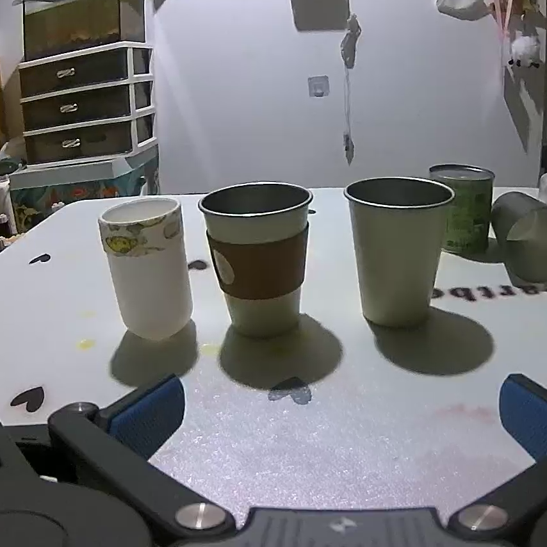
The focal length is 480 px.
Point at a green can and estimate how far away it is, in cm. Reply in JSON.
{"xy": [469, 216], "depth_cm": 47.9}
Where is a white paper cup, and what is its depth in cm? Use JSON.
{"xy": [398, 216], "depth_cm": 31.7}
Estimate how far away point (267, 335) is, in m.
0.353
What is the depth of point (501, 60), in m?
1.173
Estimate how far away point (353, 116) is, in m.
1.244
